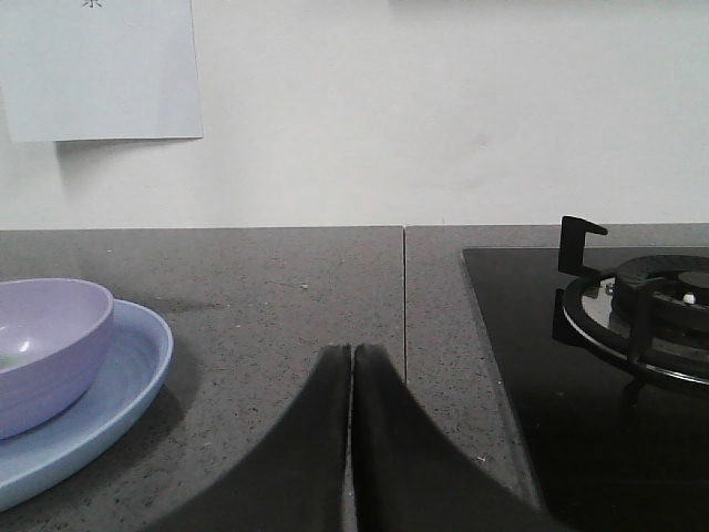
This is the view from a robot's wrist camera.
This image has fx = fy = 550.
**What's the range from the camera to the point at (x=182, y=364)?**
The camera is 37.5 centimeters from the point at (x=182, y=364).

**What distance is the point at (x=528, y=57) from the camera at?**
I'd estimate 62.1 centimeters.

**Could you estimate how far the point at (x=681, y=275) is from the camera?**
It's about 42.7 centimeters away.

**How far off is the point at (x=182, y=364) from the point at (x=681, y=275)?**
Approximately 37.8 centimeters.

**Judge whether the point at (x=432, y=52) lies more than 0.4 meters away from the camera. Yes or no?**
yes

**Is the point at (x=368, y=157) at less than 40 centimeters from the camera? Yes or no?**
no

